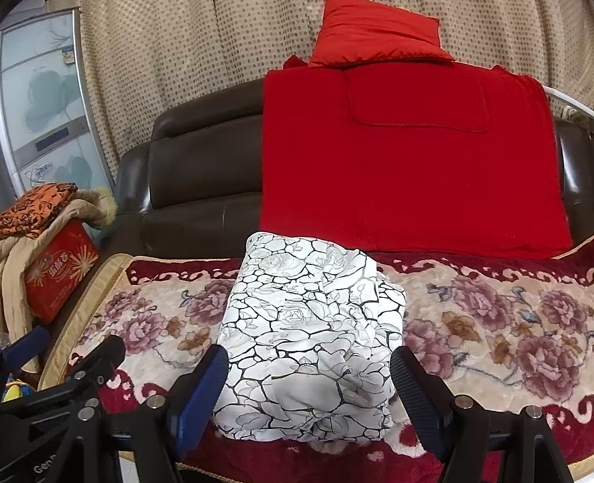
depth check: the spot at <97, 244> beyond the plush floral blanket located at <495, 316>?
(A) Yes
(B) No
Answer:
(A) Yes
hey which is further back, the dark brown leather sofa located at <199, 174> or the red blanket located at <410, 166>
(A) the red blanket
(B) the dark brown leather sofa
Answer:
(B) the dark brown leather sofa
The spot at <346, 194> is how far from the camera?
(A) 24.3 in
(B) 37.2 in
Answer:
(A) 24.3 in
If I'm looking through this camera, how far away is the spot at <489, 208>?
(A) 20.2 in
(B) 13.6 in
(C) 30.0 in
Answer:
(A) 20.2 in
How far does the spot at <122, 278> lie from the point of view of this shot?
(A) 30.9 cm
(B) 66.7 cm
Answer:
(B) 66.7 cm
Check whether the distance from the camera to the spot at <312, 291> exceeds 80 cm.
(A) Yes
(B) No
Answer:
(B) No
